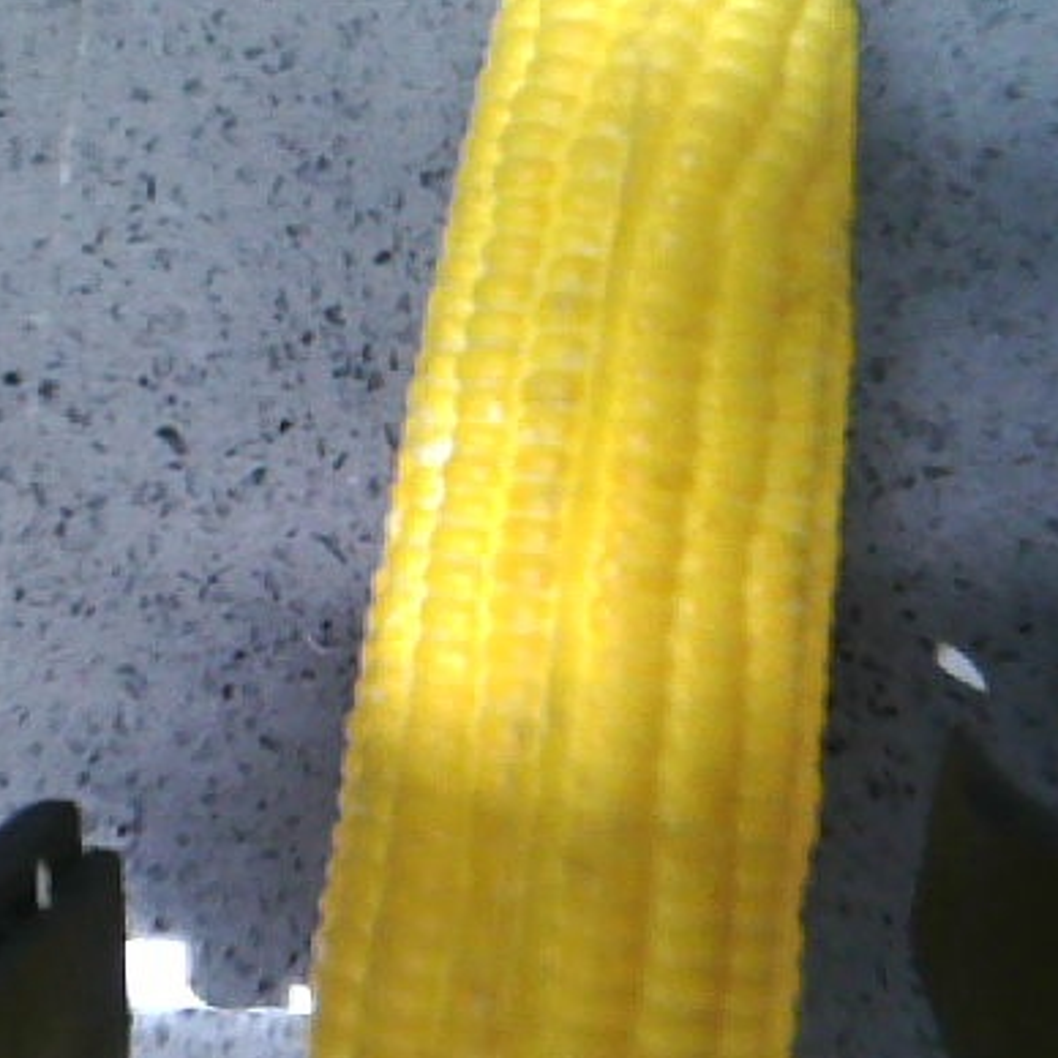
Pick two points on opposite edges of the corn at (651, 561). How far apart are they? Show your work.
Real size ≈ 4.8 cm
Edges: (389, 533), (833, 581)
Size in the image = sqrt((833 - 389)^2 + (581 - 533)^2) = 447 px
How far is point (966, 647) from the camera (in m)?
0.18
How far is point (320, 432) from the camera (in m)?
0.18
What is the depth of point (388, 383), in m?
0.18
